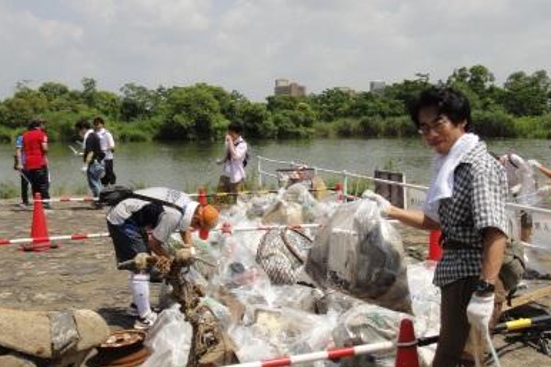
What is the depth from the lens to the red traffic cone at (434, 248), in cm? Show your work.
Edges: (435, 229), (434, 262)
Real size across the line of sight ≈ 37.4 cm
Apparent size = sqrt((435 - 434)^2 + (262 - 229)^2) = 33 px
Focal length ≈ 590 px
Distance = focal length * real size / apparent size = 590 * 37.4 / 33 = 668.7 cm
